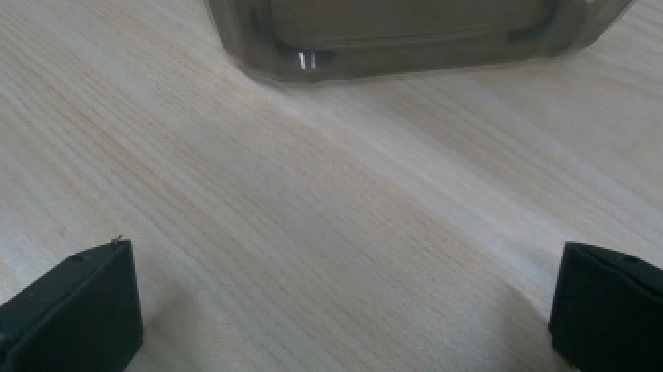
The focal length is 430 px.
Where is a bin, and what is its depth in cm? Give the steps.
Location: (401, 32)
Edge pixels: (220, 37), (599, 37)
Size in pixels = 599 − 220 = 379 px
Real size ≈ 12.5 cm
Depth = focal length × real size / size in pixels = 430 × 12.5 / 379 = 14.2 cm
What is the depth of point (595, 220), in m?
0.111
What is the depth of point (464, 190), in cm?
11.5
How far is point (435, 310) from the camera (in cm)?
10.0
